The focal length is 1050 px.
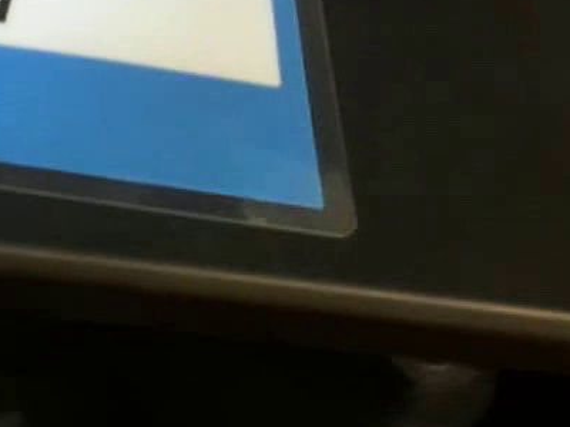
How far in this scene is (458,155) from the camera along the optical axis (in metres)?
0.25

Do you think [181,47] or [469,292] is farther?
[181,47]

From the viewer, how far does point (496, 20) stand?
29.6 cm

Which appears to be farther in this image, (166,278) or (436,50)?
(436,50)

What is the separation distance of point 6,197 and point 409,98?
10.5 centimetres

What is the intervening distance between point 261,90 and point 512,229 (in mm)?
65

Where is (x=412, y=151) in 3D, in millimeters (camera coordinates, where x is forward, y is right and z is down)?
(250, 28, -14)

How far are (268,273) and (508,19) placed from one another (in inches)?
4.83

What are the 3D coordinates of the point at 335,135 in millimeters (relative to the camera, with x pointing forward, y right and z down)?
(246, 11, -17)

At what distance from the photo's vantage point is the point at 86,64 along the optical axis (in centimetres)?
24.0

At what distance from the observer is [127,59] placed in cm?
24.5

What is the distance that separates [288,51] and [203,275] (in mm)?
76

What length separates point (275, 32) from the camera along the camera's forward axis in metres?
0.27

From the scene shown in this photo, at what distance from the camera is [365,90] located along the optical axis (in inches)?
10.28

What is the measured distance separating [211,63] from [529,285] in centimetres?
8.8

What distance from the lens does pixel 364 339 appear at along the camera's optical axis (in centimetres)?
22.5

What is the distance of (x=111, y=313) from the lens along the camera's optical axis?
212 millimetres

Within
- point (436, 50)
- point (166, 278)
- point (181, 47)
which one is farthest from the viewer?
point (436, 50)

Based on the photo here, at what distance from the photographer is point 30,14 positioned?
24.7 centimetres

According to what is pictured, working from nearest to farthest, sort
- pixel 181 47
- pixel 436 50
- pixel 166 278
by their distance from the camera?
pixel 166 278
pixel 181 47
pixel 436 50

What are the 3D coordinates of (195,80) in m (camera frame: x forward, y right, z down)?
(0.247, -0.021, -0.031)
